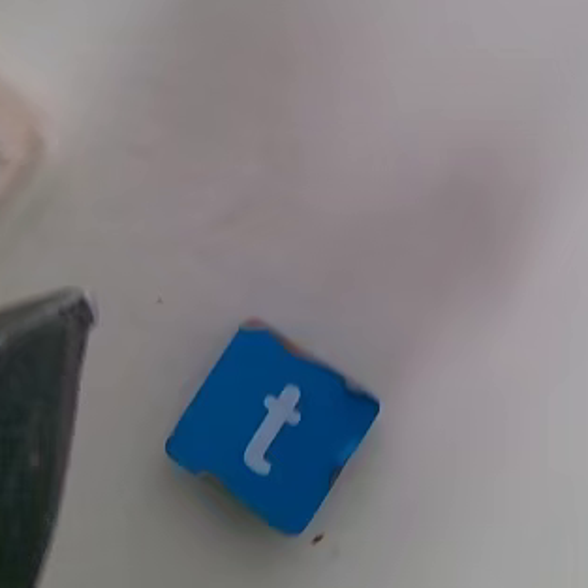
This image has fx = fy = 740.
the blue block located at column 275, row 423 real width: 3.0 centimeters
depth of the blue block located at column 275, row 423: 13.9 centimeters
